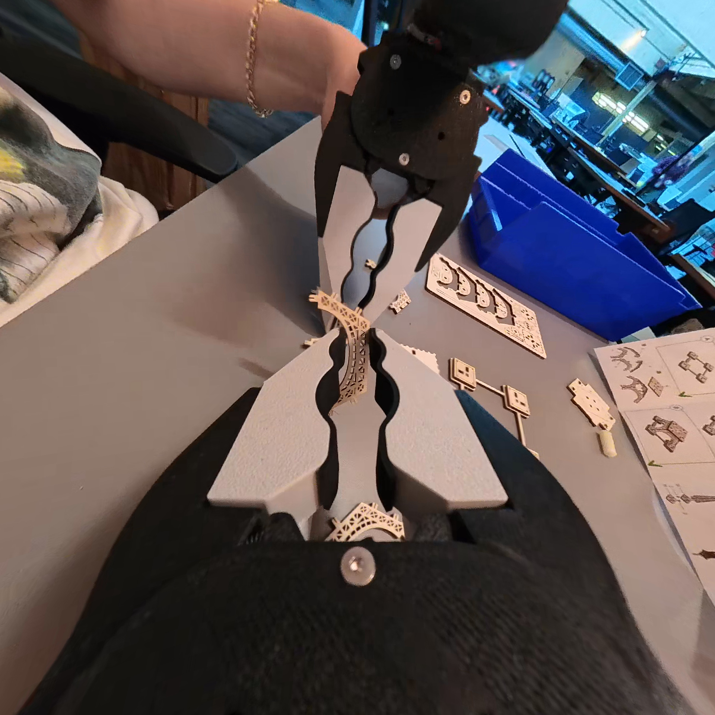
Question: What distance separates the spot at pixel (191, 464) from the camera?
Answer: Approx. 7.1 cm.

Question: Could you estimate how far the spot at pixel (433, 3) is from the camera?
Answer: Approx. 9.0 cm.

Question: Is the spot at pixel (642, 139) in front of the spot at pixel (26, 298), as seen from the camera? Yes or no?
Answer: No.

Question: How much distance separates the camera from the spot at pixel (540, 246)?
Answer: Approx. 37.3 cm.

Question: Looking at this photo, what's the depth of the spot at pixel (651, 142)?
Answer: Approx. 486.5 cm.

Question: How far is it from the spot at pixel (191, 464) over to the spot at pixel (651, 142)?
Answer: Approx. 765.1 cm.

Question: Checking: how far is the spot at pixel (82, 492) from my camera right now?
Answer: Approx. 11.8 cm.

